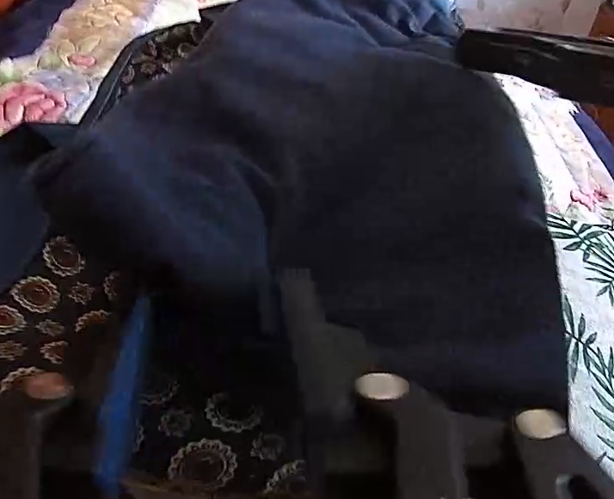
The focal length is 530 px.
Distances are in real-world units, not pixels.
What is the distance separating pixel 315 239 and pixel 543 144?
111.1 cm

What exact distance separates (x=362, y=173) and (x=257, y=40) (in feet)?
0.230

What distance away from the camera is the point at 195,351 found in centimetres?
12.6

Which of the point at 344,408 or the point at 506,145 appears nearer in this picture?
the point at 344,408

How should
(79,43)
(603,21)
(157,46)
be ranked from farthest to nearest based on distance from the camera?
(603,21) > (79,43) > (157,46)

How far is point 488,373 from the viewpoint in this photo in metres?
0.129

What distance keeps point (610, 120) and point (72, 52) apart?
6.211 ft

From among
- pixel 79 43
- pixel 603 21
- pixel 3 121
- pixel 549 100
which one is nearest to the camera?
pixel 3 121

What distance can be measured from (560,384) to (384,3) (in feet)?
0.650

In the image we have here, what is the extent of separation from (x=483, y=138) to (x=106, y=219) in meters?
0.122

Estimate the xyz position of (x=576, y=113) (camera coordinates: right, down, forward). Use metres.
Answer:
(0.782, -0.347, 1.344)

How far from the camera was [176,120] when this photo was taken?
5.80 inches

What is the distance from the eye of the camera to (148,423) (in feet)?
0.387

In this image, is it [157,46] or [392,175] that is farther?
[157,46]

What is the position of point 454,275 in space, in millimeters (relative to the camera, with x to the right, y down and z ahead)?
(41, 8, 145)

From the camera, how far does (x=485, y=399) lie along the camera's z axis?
12.6cm

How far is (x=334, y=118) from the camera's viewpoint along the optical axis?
0.164 metres

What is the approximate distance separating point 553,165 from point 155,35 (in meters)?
1.004

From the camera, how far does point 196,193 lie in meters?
0.129

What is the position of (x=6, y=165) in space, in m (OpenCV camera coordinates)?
(-0.104, -0.027, 0.163)

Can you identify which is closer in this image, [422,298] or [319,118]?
[422,298]

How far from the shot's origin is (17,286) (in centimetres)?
13.4

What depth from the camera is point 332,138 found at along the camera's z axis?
0.522ft
